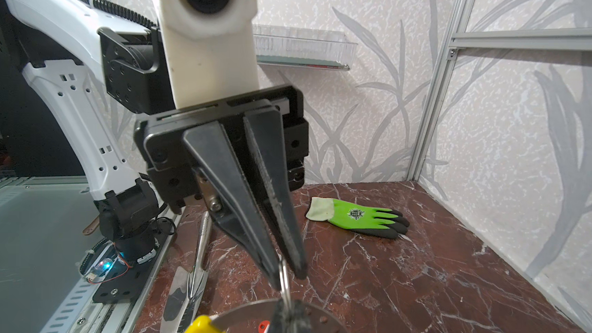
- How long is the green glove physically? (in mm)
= 235
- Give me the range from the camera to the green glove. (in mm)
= 562
